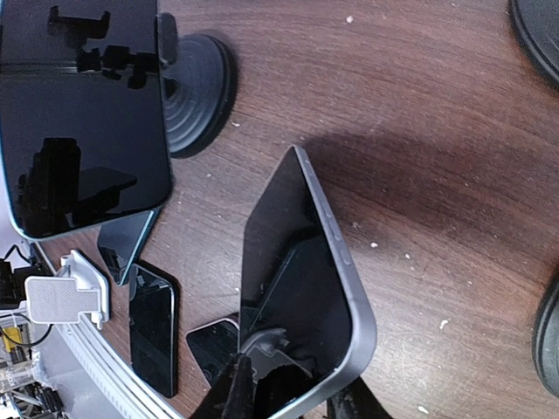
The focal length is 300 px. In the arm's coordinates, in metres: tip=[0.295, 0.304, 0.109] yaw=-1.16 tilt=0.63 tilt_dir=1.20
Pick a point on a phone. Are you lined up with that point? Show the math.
Phone: pixel (301, 288)
Spot straight below the gripper: (288, 365)
Offset right in the picture: about 0.002 m
Offset up in the picture: about 0.027 m
Picture right, in the arm's axes = (cos(yaw), sin(yaw)) = (cos(-1.16), sin(-1.16)) = (0.399, -0.917)
Picture up, in the arm's axes = (-sin(yaw), cos(yaw)) = (0.917, 0.399)
Move = offset right * picture right + offset up * picture up = 0.002 * (0.399, -0.917) + 0.027 * (0.917, 0.399) = (0.026, 0.009) m
New position = tip + move = (0.295, 0.304) + (0.026, 0.009) = (0.321, 0.313) m
Distance to move = sqrt(0.026^2 + 0.009^2) = 0.028 m
Lined up (within 0.02 m)? 0.028 >= 0.02, so no
